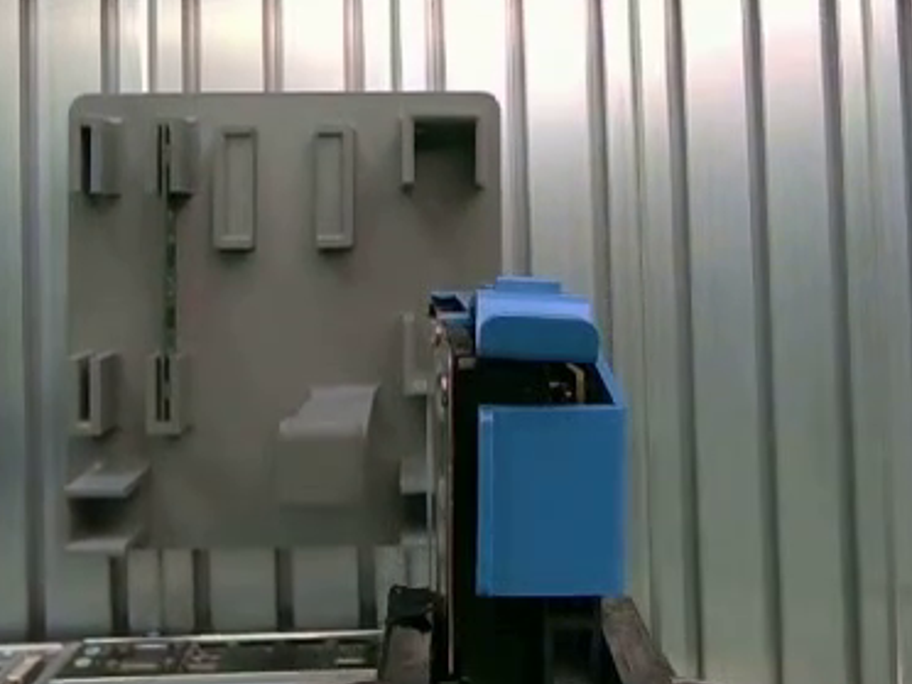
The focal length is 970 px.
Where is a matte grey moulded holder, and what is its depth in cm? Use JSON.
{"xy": [263, 241], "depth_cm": 46.0}
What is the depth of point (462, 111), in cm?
46.6
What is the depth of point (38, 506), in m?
0.462
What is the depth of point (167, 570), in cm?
46.3
